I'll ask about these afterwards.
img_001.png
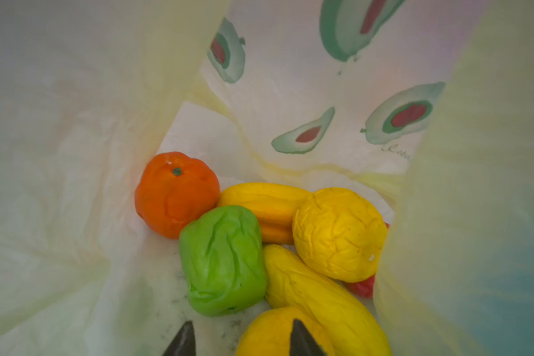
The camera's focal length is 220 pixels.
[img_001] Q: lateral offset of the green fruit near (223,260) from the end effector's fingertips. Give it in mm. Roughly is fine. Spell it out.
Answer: left eleven millimetres
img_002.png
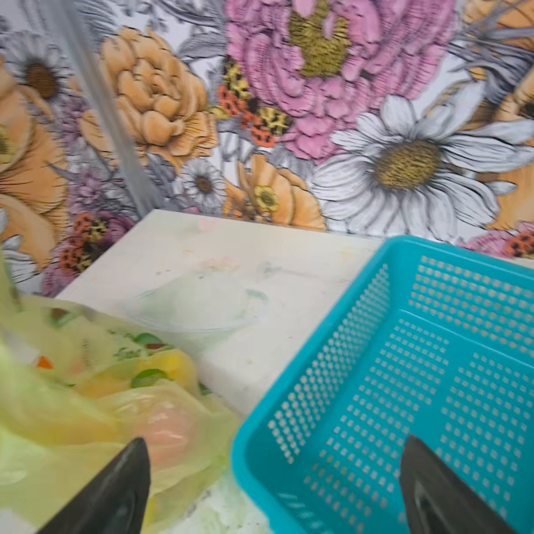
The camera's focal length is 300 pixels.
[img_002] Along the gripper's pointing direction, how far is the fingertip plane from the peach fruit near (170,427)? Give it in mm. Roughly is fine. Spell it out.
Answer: one hundred twenty-nine millimetres
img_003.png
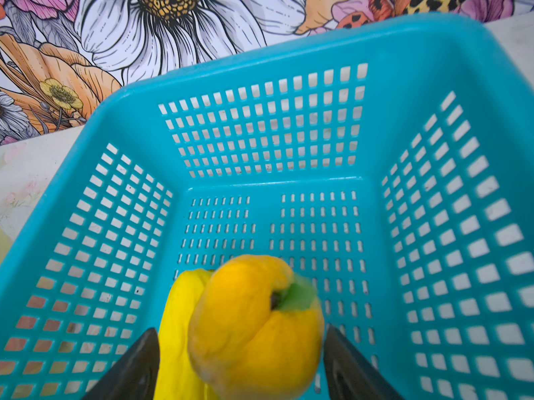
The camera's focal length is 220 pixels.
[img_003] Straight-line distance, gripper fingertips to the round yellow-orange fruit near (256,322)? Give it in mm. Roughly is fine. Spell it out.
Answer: sixteen millimetres
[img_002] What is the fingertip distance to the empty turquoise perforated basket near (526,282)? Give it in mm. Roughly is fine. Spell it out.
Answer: three hundred eighty-five millimetres
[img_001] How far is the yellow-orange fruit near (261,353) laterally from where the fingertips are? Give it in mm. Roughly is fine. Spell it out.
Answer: right twelve millimetres
